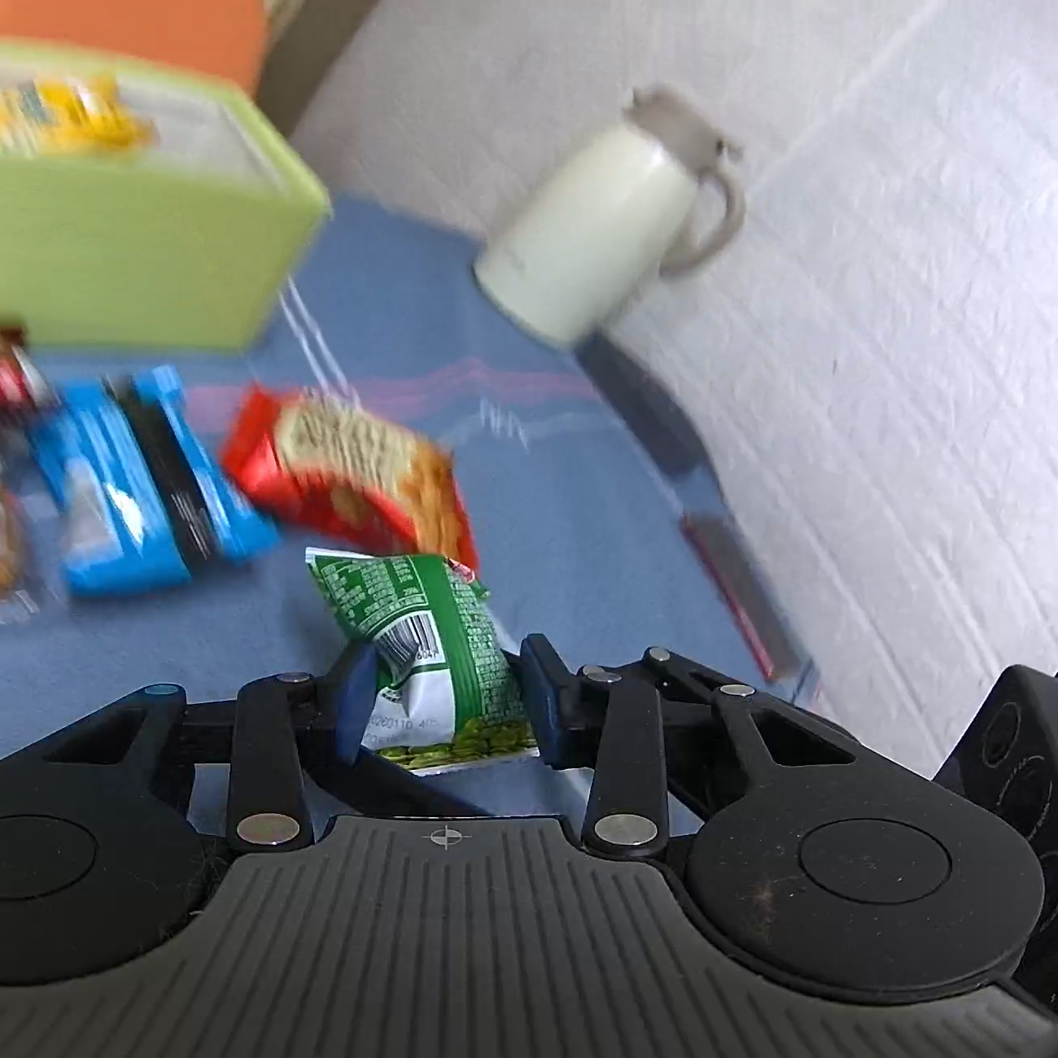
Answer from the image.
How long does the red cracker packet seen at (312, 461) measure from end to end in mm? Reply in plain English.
Roughly 102 millimetres at its longest.
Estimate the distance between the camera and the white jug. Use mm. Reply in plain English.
The white jug sits about 472 millimetres away.
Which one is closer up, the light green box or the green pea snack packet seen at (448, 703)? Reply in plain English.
The green pea snack packet, it seems.
